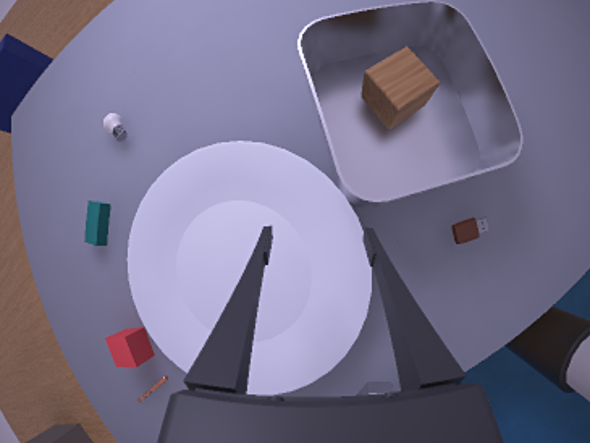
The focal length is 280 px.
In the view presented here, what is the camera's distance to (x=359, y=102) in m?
0.233

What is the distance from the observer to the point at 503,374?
1.513 ft

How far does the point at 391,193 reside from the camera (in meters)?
0.228

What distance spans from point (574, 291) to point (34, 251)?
3.918 ft

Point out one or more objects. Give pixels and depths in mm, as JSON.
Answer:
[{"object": "cube", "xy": [130, 348], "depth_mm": 238}, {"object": "bin", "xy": [430, 135], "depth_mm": 222}, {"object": "plug", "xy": [469, 230], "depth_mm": 211}, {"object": "bulb", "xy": [115, 126], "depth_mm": 260}, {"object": "plate", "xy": [215, 243], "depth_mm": 252}, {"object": "block", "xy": [398, 88], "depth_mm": 180}]

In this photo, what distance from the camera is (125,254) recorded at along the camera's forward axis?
0.275 m

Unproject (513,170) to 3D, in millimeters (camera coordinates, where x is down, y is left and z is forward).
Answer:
(-46, -209, 211)

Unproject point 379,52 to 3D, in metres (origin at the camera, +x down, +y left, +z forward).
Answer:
(-0.162, -0.080, 0.229)

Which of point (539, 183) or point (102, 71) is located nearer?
point (539, 183)

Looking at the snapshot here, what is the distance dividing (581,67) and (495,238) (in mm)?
281

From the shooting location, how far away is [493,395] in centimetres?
42.6

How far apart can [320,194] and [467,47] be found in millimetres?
178

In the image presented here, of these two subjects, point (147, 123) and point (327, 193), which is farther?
point (147, 123)

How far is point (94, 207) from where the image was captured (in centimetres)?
26.2

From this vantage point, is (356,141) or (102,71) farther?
(102,71)

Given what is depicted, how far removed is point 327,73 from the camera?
0.237 meters

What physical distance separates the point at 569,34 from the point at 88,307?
74.0 centimetres

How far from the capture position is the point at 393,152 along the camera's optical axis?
0.748 ft
